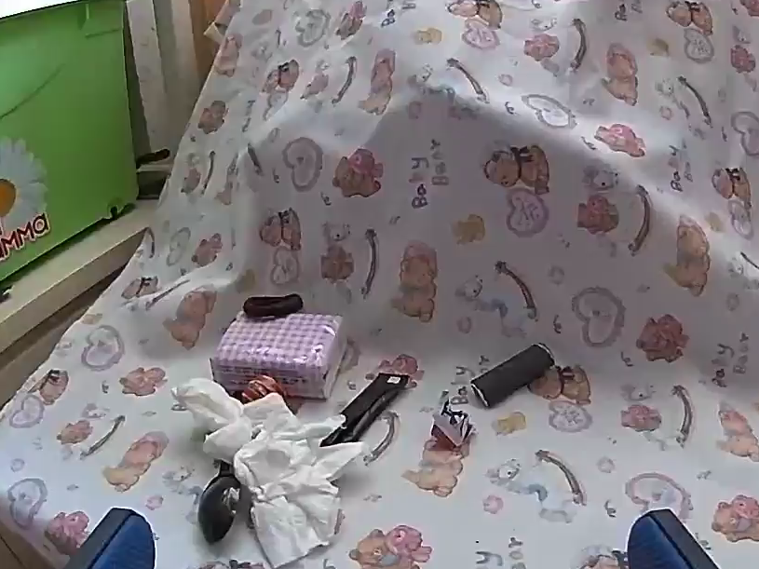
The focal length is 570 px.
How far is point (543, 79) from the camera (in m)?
0.321
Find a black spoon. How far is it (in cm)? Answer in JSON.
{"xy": [219, 508], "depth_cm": 24.8}
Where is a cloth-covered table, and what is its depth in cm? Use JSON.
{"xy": [487, 243], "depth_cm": 33.2}
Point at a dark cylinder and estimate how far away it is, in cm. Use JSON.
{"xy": [512, 376], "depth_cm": 32.1}
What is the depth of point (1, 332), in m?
0.414
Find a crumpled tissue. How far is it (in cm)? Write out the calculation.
Location: (282, 467)
Endpoints: (234, 476), (340, 416)
Size in pixels = √((340 − 234)² + (476 − 416)²) = 122 px
Physical size ≈ 6.0 cm
Depth = focal length × physical size / size in pixels = 570 × 6.0 / 122 = 28.0 cm
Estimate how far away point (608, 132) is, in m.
0.306
